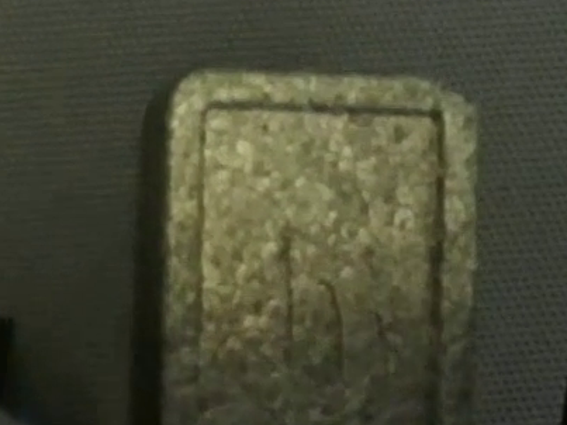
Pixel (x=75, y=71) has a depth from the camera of 187 millimetres.
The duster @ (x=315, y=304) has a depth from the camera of 167 millimetres.
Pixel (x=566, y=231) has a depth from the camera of 201 millimetres.
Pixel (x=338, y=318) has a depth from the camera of 168 millimetres.
